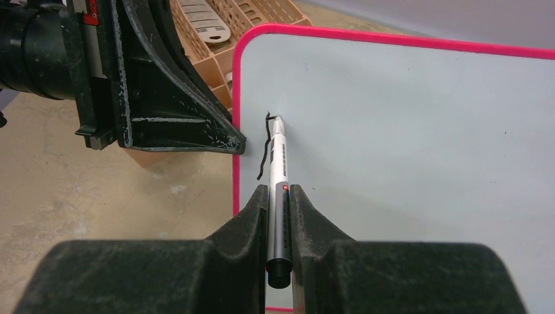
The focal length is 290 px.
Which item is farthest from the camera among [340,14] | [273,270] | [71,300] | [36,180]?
[340,14]

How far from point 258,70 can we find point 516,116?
19.3cm

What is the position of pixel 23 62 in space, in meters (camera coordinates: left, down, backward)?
(0.159, -0.061, -0.172)

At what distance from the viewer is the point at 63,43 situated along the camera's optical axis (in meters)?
0.169

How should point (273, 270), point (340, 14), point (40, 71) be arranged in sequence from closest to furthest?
point (273, 270)
point (40, 71)
point (340, 14)

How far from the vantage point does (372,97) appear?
0.206 metres

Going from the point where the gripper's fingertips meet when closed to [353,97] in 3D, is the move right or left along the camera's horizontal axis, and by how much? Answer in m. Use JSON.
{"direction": "right", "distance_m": 0.052}

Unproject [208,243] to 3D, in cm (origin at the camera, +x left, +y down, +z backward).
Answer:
(1.0, 1.1, -3.7)

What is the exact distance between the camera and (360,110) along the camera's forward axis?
21.1 centimetres

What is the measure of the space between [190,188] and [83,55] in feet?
0.881

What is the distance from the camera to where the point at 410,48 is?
18.9 cm

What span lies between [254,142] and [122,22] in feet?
0.378

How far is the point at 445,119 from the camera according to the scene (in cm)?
21.1

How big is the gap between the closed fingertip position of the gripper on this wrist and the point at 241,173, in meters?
0.098

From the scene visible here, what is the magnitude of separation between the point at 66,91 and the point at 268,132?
137 mm

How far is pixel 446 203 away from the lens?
0.246 m

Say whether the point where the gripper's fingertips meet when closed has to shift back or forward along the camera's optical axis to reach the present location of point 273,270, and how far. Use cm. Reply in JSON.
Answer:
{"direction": "back", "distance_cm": 4.9}

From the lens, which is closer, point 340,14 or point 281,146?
point 281,146

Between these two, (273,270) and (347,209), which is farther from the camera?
(347,209)

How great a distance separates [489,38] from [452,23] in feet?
0.249

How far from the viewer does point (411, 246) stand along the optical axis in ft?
0.114

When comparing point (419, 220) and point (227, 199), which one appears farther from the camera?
point (227, 199)

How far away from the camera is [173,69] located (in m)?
0.184

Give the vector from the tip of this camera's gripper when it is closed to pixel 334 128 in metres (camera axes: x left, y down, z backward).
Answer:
(-0.041, -0.041, -0.069)

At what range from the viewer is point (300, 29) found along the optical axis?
185 millimetres

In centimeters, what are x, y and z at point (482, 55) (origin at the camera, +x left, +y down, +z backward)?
(-13.4, -7.1, -18.9)

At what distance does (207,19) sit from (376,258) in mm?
582
